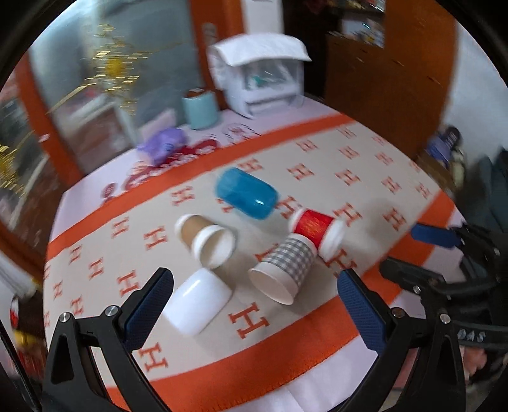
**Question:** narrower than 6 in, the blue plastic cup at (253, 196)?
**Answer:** yes

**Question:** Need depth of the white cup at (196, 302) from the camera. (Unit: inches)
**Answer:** about 9.0 in

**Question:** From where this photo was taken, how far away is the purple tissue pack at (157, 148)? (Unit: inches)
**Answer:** about 19.0 in

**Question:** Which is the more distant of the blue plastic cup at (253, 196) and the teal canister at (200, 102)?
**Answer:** the teal canister

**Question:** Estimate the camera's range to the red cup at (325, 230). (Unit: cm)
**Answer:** about 26.6 cm

